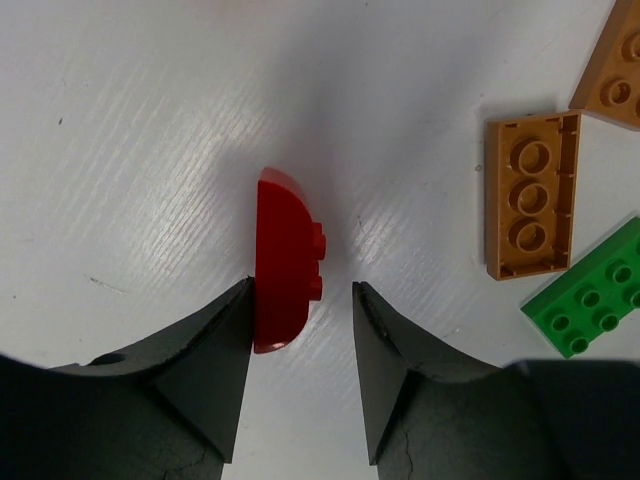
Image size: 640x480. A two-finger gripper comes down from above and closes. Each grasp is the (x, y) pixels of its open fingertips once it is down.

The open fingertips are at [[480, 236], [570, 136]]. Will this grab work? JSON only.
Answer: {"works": false, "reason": "too_narrow"}

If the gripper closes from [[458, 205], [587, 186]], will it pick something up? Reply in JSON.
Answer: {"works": true}

